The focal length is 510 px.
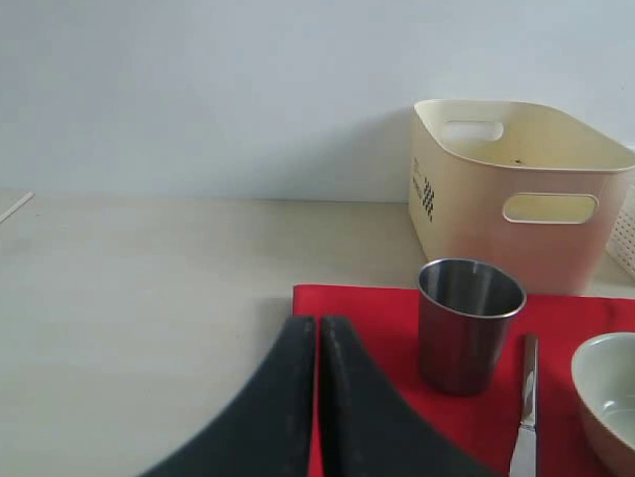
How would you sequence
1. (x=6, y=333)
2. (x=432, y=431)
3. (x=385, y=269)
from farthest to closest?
(x=385, y=269), (x=6, y=333), (x=432, y=431)

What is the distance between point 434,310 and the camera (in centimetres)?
36.6

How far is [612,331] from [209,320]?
359 millimetres

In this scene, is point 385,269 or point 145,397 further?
point 385,269

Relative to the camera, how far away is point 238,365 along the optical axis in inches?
16.59

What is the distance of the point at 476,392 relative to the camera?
38.7 cm

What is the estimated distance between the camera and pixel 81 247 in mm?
576

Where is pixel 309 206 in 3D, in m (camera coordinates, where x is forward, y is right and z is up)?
(0.698, -0.011, 0.043)

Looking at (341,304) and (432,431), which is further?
(341,304)

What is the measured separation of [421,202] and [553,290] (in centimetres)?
16.8

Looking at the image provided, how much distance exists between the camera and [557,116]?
0.62 metres

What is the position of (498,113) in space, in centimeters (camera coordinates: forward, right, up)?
(65.5, 23.2, 16.1)

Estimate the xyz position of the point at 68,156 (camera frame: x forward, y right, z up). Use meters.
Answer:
(0.677, -0.329, 0.108)

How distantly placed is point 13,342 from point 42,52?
1.196ft

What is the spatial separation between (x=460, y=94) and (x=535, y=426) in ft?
1.39

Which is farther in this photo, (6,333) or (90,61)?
(90,61)

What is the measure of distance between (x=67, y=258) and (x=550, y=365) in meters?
0.48

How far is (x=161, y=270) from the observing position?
1.777ft

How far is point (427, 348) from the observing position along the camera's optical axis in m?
0.39

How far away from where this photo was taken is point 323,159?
0.68 meters

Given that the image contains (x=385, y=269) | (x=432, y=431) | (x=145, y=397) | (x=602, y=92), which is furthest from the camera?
(x=602, y=92)

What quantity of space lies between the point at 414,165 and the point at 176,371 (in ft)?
1.21

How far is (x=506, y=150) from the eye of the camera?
0.68 metres
